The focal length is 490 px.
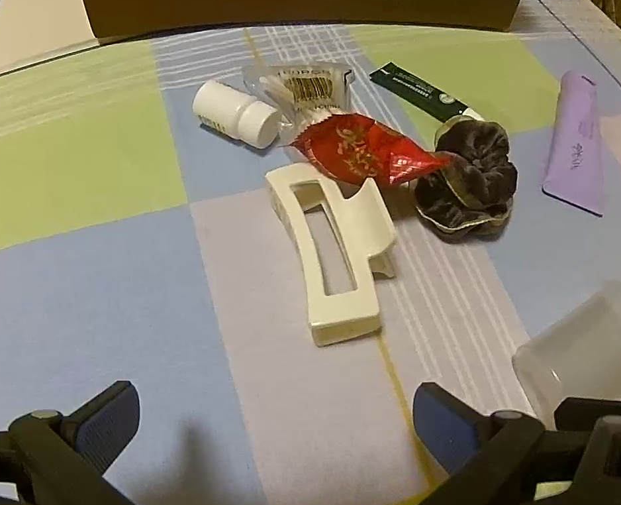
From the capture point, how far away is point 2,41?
326 millimetres

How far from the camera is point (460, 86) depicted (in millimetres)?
322

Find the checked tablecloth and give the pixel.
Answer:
(22, 245)

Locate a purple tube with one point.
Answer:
(575, 142)

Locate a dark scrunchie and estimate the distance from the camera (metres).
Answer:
(469, 182), 0.238 metres

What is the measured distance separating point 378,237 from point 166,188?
120mm

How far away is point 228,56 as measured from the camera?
32.3 centimetres

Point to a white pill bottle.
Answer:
(234, 112)

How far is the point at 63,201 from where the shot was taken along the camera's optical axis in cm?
25.2

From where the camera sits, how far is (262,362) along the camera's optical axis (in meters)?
0.21

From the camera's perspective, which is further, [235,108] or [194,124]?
[194,124]

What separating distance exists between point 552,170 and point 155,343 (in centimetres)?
24.8

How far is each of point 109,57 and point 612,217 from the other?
36.0 cm

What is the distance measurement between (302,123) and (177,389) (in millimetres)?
147

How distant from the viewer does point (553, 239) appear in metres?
0.26

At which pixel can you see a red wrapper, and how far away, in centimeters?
[363,149], 21.7 centimeters

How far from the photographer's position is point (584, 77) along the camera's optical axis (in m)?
0.30

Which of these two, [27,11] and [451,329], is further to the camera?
[27,11]

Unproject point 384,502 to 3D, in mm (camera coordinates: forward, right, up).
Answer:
(186, 32, -104)

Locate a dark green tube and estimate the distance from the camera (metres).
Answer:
(420, 93), 0.298 metres

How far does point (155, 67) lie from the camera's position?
0.31 m

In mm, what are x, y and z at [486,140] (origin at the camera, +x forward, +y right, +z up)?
(251, 95, 61)

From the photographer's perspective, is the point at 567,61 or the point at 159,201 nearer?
the point at 159,201
